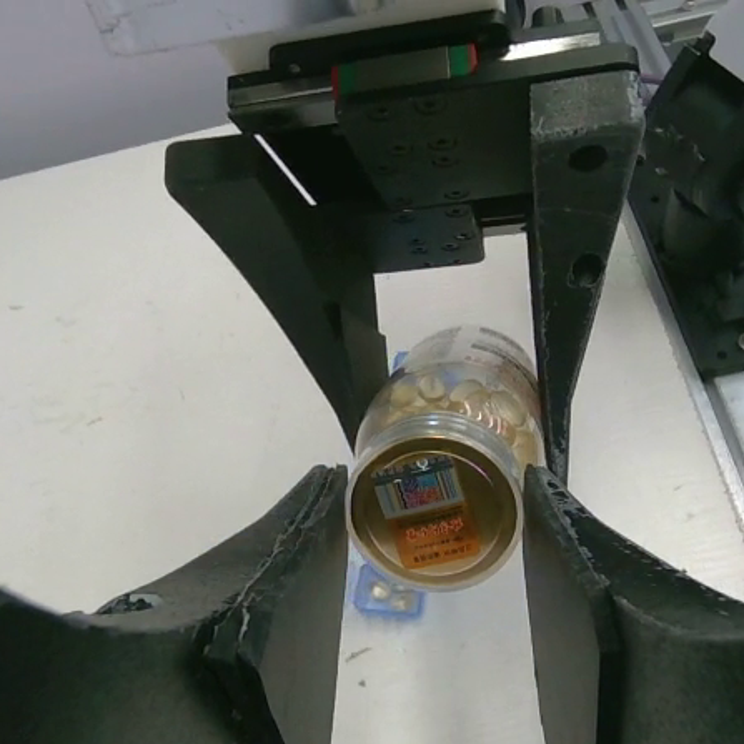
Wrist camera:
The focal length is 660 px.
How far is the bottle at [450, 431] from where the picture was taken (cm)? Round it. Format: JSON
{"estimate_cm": 14}
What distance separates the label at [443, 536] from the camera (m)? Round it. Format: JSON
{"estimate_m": 0.15}
